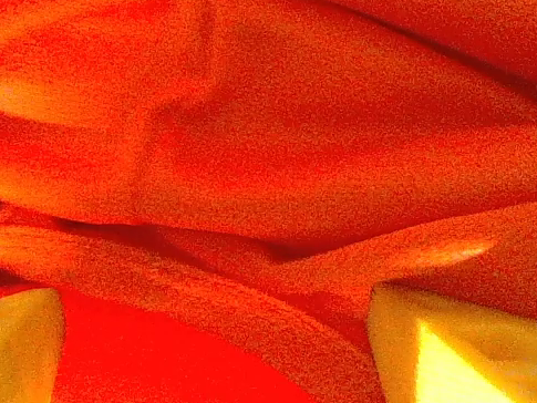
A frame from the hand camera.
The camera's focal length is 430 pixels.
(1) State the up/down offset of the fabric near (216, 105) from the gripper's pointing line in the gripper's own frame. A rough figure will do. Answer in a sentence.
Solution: That's 0.04 m up, gripper frame.
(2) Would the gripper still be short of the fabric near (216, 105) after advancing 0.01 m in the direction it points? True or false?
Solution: True.
